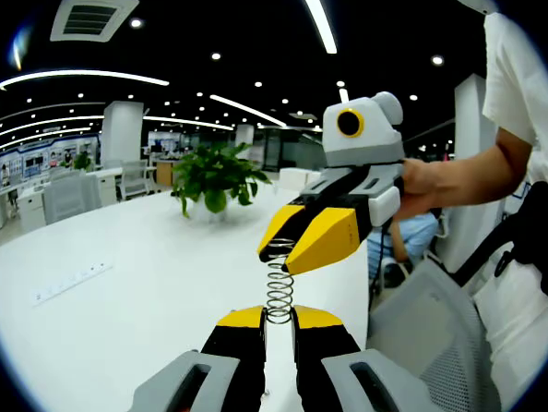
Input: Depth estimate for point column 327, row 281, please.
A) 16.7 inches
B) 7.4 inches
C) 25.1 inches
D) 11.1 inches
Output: A
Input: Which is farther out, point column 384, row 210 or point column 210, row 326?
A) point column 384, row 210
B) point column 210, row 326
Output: B
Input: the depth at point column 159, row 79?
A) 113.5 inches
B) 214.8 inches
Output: A
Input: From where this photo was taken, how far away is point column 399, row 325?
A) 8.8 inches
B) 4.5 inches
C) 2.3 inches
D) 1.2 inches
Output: A
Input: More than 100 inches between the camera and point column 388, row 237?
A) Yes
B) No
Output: B
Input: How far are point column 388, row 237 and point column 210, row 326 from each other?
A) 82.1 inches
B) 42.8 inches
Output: B
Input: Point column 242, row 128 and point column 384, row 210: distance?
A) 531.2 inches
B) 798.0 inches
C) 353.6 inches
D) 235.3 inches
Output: D
